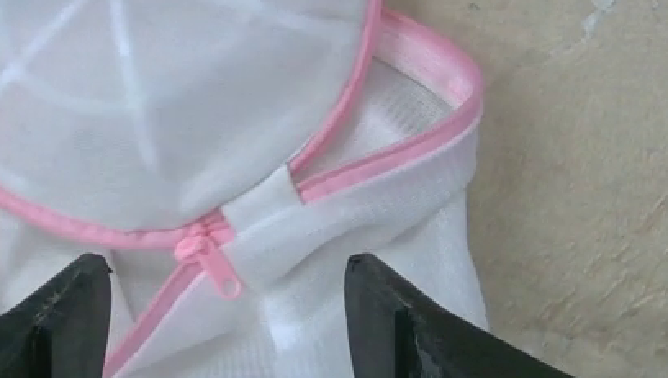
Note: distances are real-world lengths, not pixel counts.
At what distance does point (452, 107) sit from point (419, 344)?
0.126 m

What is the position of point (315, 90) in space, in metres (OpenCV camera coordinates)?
(-0.006, -0.028, 0.203)

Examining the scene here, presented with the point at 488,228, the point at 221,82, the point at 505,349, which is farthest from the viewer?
the point at 488,228

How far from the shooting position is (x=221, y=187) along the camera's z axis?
204 millimetres

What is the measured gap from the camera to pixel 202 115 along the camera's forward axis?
0.201m

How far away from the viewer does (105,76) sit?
202 millimetres

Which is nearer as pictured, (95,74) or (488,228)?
(95,74)

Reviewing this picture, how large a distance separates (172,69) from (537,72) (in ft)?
0.357

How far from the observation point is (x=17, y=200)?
20.7 centimetres

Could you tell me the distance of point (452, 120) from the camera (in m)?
0.194

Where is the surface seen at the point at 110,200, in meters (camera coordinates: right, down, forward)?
(-0.067, 0.003, 0.205)

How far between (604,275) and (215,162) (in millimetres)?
118

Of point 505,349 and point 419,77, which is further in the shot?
point 419,77

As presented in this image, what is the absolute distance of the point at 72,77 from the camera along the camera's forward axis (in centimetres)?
20.4

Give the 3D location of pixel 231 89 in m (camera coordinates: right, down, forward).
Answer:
(-0.029, -0.028, 0.201)

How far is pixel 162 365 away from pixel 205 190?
0.054 meters

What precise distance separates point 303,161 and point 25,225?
0.298 feet

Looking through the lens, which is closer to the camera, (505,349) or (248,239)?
(505,349)

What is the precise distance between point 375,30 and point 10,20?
0.114 metres

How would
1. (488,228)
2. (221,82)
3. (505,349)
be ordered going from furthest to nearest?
(488,228)
(221,82)
(505,349)

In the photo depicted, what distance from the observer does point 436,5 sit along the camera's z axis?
23.1 cm

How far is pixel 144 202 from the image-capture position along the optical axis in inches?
8.05

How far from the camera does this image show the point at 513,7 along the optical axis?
22.5 centimetres
